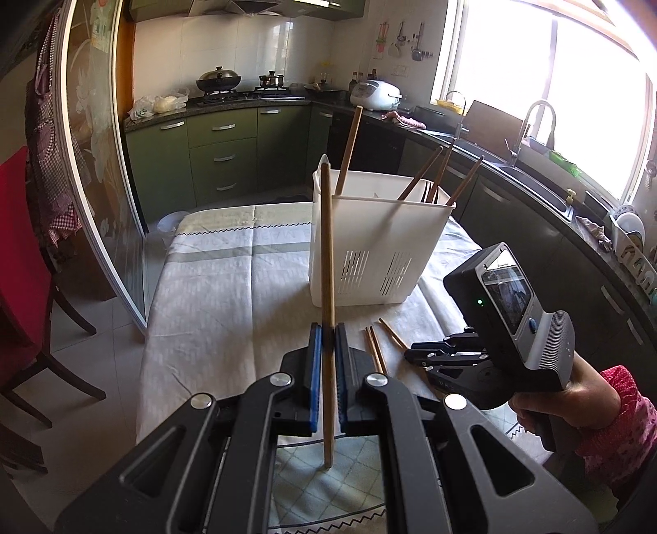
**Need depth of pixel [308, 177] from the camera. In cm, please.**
193

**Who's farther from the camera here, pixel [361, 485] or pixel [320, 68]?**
pixel [320, 68]

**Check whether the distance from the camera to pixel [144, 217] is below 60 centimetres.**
no

